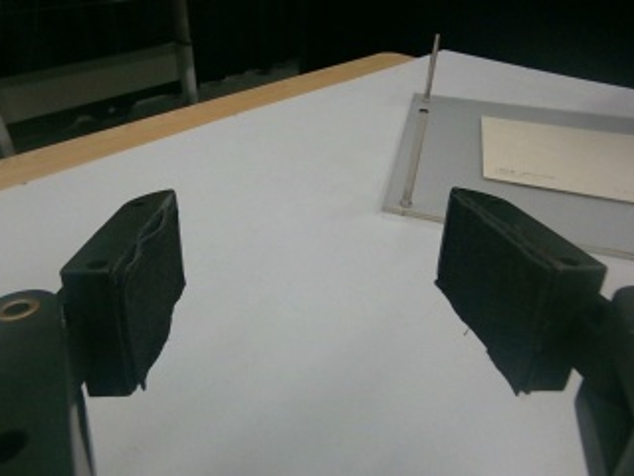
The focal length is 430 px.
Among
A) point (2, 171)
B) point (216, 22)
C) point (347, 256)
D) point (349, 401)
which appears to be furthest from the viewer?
point (216, 22)

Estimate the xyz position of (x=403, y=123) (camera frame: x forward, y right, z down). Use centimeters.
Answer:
(43.3, 8.4, -11.3)

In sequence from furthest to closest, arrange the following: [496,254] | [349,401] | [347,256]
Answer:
[347,256] > [349,401] > [496,254]

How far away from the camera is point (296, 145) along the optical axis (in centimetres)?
38.3

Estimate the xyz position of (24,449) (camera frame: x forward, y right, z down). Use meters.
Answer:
(0.045, -0.032, 0.023)

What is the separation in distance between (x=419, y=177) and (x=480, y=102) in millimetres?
207

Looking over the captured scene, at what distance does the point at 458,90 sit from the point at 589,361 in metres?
0.510

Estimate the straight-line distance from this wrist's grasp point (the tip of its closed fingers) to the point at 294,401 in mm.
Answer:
108

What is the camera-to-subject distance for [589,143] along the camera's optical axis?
41.9 centimetres

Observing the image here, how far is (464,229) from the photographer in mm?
100

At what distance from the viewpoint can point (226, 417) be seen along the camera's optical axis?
0.580ft

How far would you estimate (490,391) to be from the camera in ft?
0.644

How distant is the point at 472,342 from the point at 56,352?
0.654 ft

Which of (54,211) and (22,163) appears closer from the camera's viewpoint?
(54,211)

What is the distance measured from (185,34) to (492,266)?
192.8 centimetres

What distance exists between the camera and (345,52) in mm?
1202

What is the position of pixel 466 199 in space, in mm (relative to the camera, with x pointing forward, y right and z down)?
(100, 34, -9)

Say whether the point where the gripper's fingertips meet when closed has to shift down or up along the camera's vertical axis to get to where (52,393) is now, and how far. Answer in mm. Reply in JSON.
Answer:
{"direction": "down", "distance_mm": 24}

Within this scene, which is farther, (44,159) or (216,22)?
(216,22)

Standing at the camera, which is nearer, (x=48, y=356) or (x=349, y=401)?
(x=48, y=356)

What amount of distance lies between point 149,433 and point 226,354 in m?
0.048

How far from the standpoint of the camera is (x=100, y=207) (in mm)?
293

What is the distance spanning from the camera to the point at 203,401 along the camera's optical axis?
18.2 centimetres

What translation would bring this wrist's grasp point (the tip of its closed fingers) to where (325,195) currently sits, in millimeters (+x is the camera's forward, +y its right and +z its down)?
(213, 9, -27)

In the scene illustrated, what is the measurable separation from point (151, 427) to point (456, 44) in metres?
0.906

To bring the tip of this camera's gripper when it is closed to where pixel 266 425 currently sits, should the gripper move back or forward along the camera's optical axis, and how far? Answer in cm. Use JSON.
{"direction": "forward", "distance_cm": 6.8}

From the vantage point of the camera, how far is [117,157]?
13.79 inches
